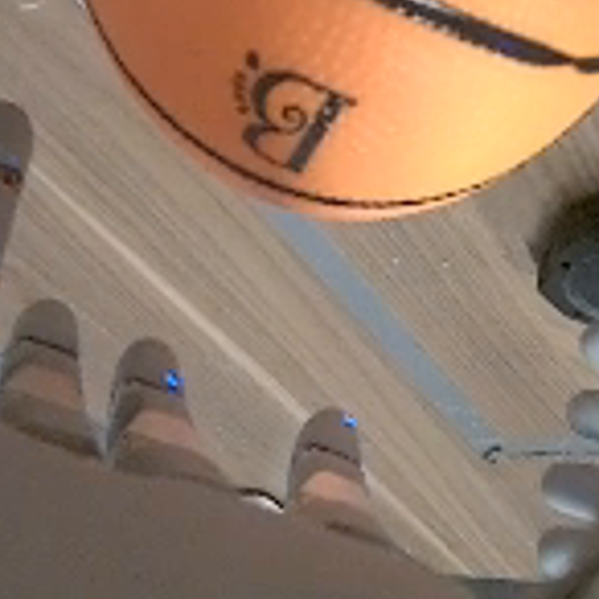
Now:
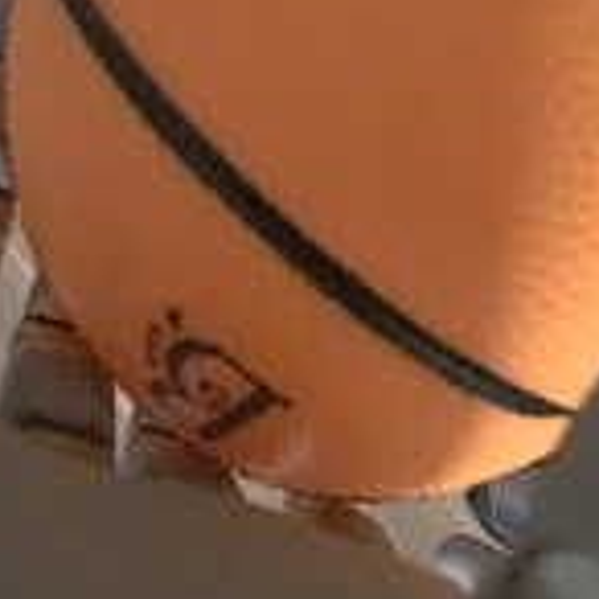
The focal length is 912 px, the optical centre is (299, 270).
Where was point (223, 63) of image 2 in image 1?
out of view
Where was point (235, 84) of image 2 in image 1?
out of view
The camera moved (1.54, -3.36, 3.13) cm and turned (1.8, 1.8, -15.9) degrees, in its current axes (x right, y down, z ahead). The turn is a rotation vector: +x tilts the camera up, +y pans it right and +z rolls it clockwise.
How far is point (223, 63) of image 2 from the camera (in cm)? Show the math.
Match in image 1: out of view, so can't triangulate
Estimated depth ≈ 10.0 cm
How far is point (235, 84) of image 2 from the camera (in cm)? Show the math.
Match in image 1: out of view, so can't triangulate
Estimated depth ≈ 10.0 cm
